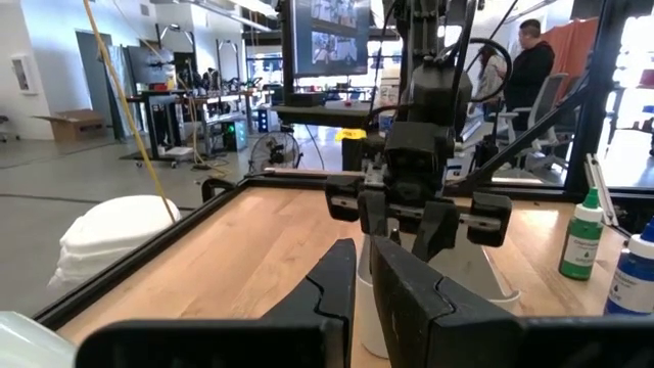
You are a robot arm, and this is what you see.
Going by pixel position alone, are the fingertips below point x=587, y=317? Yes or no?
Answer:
no
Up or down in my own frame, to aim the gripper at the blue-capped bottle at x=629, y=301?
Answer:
down
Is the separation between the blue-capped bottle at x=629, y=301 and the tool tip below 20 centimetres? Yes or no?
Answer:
no
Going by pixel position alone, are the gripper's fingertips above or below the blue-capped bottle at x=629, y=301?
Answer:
above
